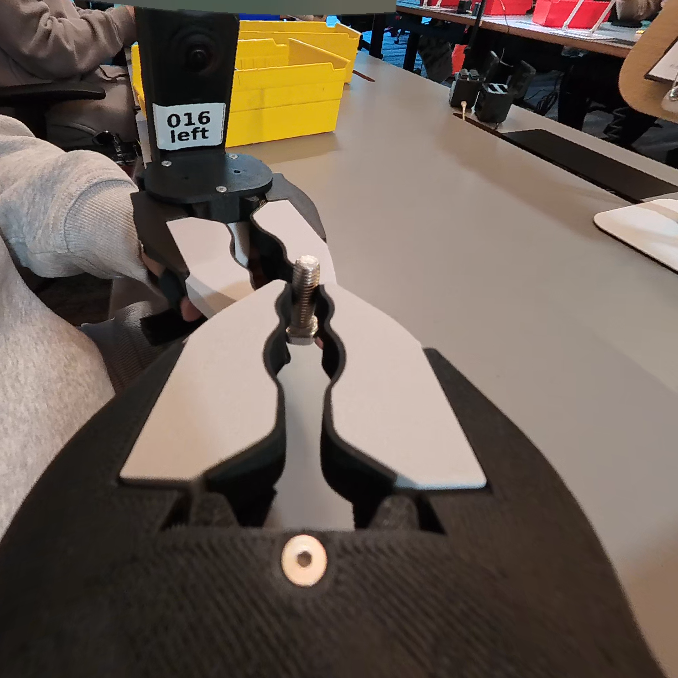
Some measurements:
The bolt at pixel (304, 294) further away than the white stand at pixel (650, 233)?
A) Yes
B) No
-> B
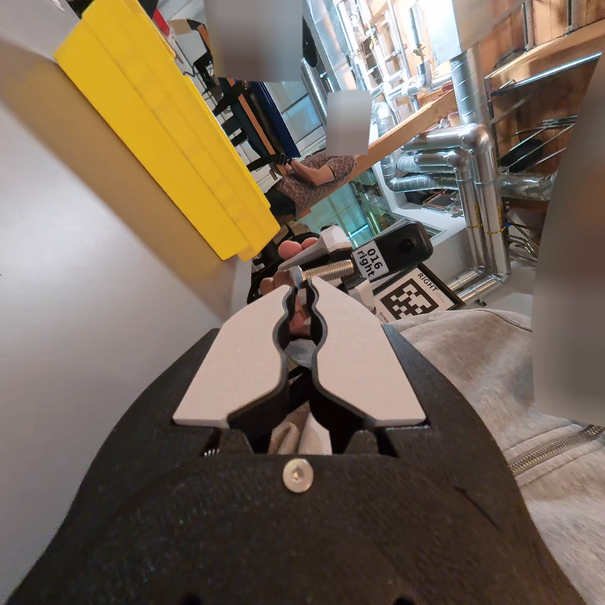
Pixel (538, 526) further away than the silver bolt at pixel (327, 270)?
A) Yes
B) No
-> A
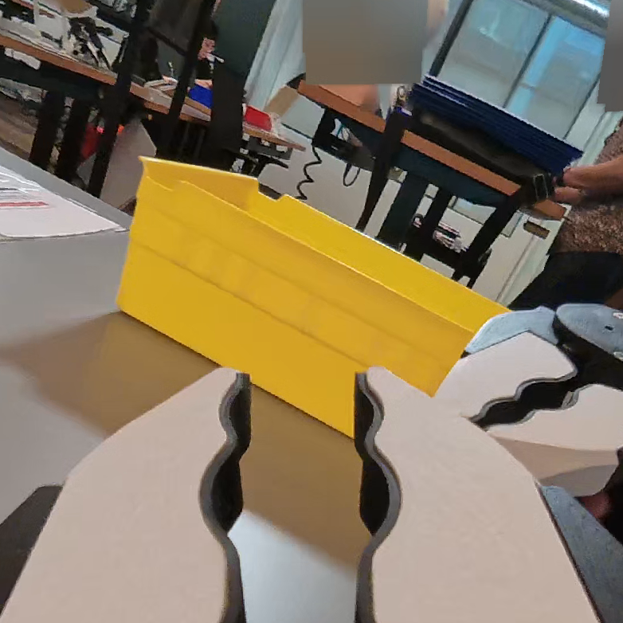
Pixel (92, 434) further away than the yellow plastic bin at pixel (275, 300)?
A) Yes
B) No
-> B
